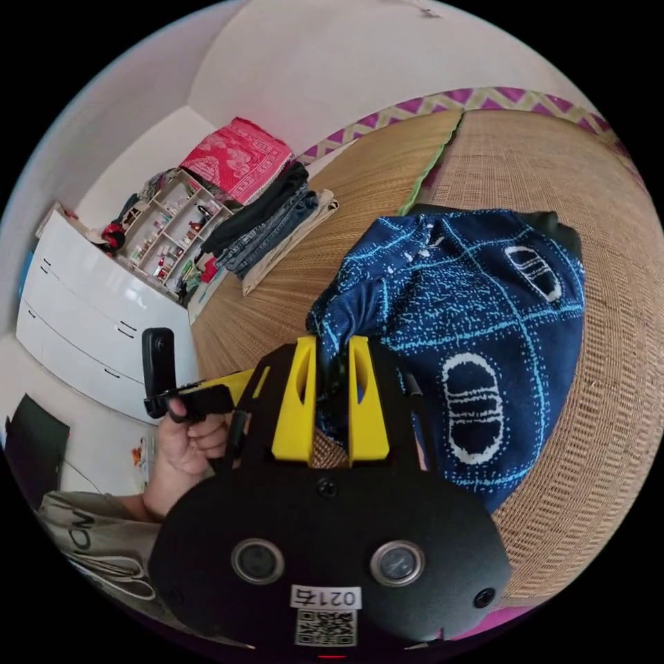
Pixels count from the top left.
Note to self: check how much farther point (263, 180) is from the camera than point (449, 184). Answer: 144.7 cm
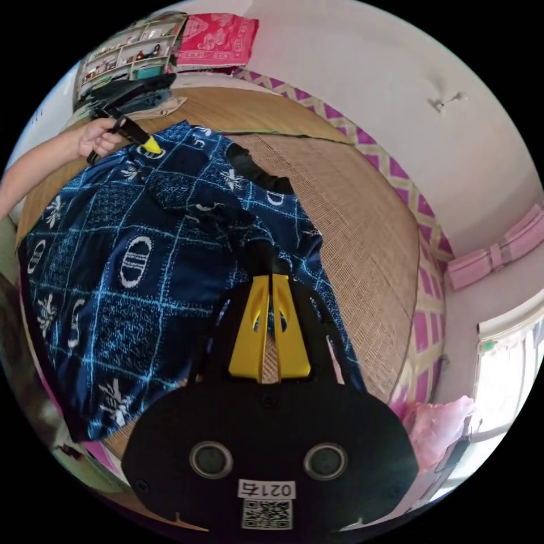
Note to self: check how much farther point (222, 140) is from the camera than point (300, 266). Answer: 6.2 cm
